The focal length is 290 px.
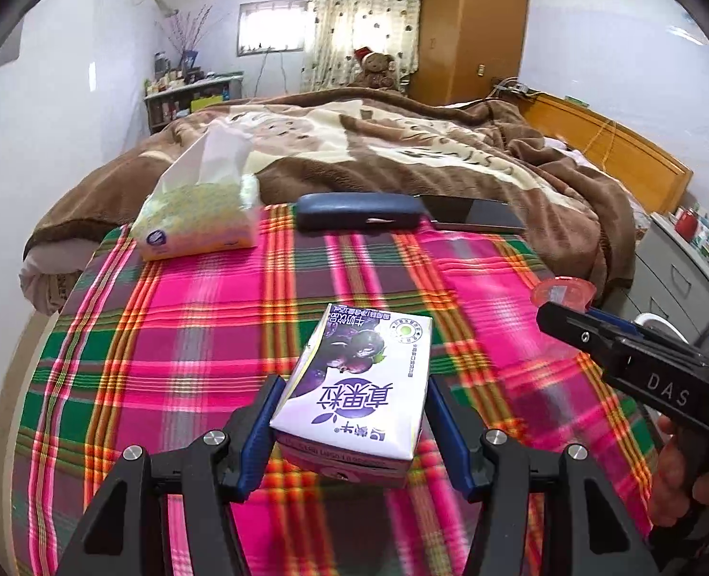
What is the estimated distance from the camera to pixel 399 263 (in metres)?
0.287

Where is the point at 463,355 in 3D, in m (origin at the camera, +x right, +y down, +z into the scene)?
(0.084, 0.051, 0.210)

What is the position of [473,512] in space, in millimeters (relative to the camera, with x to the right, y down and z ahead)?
(70, 130, 124)

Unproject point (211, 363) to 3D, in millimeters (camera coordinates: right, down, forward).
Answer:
(-102, 53, 189)

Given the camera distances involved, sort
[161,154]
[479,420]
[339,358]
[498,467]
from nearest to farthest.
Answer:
[498,467] → [479,420] → [339,358] → [161,154]

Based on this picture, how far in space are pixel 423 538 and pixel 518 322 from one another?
0.200m

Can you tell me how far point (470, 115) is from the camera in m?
1.273

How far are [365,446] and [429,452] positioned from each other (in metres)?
0.098

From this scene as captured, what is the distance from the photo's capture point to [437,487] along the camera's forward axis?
13.8 cm

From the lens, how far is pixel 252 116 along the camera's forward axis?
41.83 inches

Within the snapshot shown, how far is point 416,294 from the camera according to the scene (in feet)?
0.840

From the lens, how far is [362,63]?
1.915 m

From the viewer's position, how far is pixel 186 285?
0.244 meters

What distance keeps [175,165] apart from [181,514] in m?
0.296

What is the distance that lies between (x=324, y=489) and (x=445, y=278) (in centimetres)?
21.2

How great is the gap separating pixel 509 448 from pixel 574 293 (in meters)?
0.135

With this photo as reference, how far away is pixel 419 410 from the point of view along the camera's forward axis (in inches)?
3.63

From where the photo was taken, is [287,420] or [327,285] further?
[327,285]

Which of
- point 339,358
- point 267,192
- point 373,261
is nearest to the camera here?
point 339,358

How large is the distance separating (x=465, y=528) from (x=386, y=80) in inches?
103.51

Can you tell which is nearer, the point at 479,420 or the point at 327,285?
the point at 479,420

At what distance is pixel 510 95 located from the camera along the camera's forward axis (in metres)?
1.410

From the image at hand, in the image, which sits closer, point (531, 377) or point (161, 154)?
point (531, 377)
